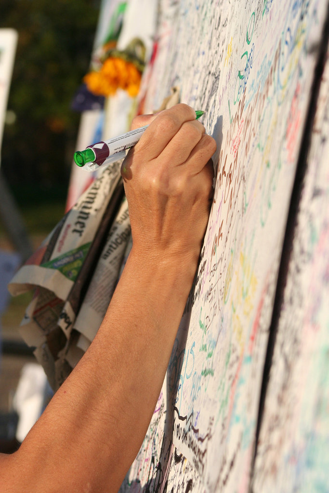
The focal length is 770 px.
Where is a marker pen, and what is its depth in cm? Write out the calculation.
Position in the image: (110, 149)
Endpoints: (77, 164), (201, 110)
Size in the image = sqrt((201 - 77)^2 + (164 - 110)^2) = 135 px
Physical size: about 10.4 cm
Depth = focal length * physical size / size in the image = 770 * 10.4 / 135 = 59.3 cm
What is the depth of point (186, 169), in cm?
56.8
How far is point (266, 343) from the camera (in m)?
0.437
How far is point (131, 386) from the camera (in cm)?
55.4
